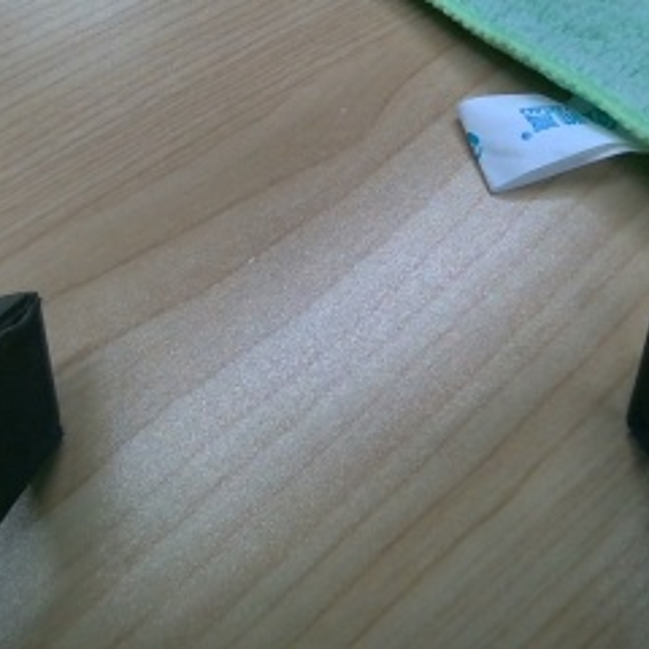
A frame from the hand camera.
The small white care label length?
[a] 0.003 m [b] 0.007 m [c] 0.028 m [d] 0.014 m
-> c
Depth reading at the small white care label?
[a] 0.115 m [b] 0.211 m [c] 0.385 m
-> a
